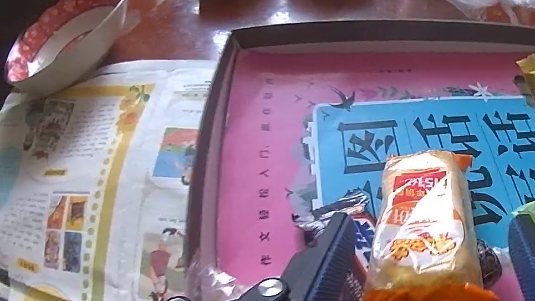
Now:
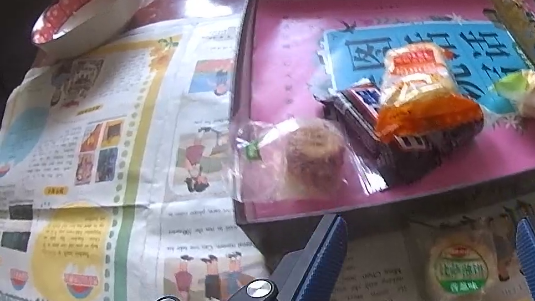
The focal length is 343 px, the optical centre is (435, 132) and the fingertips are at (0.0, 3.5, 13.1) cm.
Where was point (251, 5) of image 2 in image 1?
[227, 62]
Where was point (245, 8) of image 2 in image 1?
[218, 65]
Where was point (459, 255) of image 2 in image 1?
out of view
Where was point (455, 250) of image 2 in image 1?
out of view
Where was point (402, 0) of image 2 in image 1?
[415, 60]
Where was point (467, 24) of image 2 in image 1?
[493, 99]
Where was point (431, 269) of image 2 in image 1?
out of view
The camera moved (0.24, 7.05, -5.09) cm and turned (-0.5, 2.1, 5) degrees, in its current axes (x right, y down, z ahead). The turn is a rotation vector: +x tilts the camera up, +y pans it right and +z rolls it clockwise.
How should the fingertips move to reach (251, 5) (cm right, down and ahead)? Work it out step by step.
In image 1: (227, 62)
Lens distortion: too large to triangulate
Estimated depth ≈ 23.8 cm
Right of the camera ≈ -15.1 cm
Down from the camera ≈ -10.4 cm
From the fingertips = (right, down, depth) - fingertips = (-15.1, -10.4, 23.8) - (0.0, 3.5, 13.1) = (-15.1, -13.9, 10.7) cm
Between the fingers? no
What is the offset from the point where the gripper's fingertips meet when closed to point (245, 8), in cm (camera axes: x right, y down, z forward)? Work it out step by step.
In image 1: (218, 65)
Lens distortion: too large to triangulate
Estimated depth ≈ 21.9 cm
Right of the camera ≈ -14.4 cm
Down from the camera ≈ -9.4 cm
From the fingertips = (right, down, depth) - fingertips = (-14.4, -9.4, 21.9) - (0.0, 3.5, 13.1) = (-14.4, -12.9, 8.8) cm
Between the fingers? no
